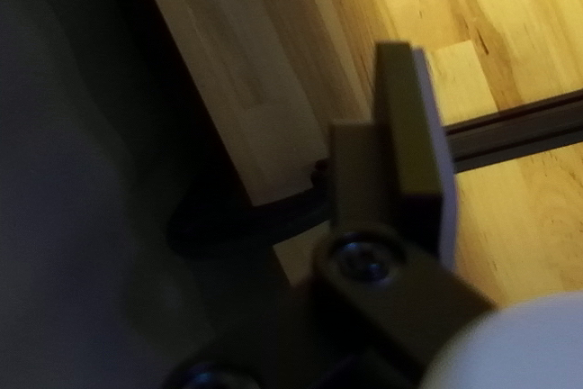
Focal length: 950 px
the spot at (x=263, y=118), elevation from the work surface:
0.000 m.
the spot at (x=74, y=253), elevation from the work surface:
0.030 m.
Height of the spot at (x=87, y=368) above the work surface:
0.072 m.
